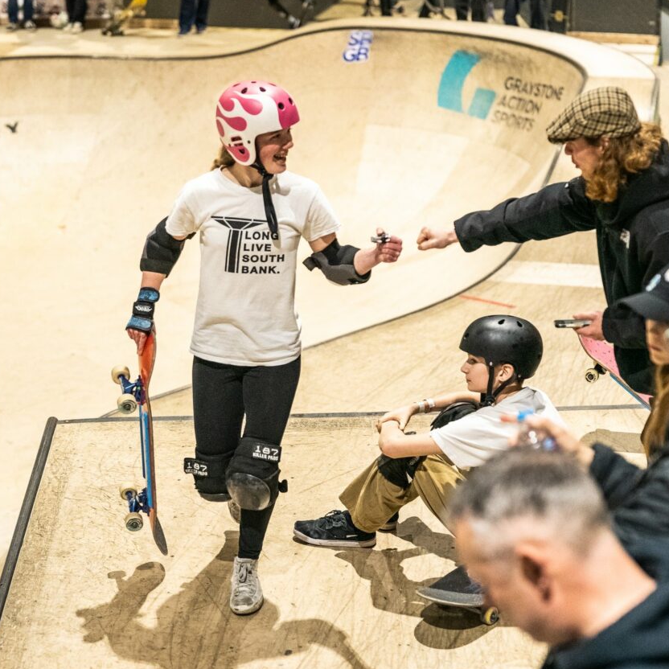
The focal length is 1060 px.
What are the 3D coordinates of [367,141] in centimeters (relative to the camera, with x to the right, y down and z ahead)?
(40, -229, 1261)

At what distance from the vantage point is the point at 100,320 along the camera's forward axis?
9782 mm

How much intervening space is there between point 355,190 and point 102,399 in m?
4.70

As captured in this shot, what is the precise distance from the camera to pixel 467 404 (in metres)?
4.49

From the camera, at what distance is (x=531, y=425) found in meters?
2.56

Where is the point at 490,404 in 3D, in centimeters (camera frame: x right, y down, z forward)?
(64, 28, 435)

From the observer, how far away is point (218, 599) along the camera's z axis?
4.71 meters

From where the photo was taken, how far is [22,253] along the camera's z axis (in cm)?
1134

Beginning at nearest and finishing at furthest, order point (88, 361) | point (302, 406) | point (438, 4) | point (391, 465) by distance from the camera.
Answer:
1. point (391, 465)
2. point (302, 406)
3. point (88, 361)
4. point (438, 4)

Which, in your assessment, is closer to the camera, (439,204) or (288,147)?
(288,147)

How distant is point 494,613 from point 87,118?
10.5m

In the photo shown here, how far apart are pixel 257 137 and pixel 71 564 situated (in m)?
2.17

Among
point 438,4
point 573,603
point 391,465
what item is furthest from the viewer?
point 438,4

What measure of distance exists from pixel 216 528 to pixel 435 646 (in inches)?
54.2

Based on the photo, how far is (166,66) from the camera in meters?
13.6

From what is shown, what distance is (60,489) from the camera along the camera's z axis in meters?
5.54

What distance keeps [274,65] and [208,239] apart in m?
9.62

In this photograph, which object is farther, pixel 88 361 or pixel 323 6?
pixel 323 6

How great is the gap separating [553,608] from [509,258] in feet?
23.9

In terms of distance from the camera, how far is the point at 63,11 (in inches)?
687

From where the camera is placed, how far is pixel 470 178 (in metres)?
11.4

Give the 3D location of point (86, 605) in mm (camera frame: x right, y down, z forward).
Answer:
(-1092, 1195, 4683)

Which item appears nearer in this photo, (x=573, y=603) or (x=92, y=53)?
(x=573, y=603)
